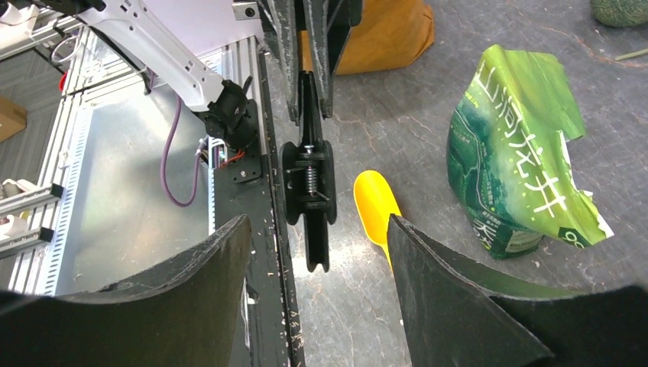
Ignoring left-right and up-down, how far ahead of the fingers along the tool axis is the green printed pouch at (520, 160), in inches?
The green printed pouch at (520, 160): 6.3 in.
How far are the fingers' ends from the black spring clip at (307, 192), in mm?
I estimate 15 mm.
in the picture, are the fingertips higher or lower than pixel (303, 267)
In the picture, the fingertips appear higher than pixel (303, 267).
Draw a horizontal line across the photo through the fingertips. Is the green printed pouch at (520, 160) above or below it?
In the photo, the green printed pouch at (520, 160) is above the fingertips.
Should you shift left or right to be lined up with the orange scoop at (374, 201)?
Right, as far as I can tell.
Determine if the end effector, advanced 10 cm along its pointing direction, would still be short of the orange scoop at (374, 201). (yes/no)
yes
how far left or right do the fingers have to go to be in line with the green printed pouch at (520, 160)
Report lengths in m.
About 0.216 m right, I think.
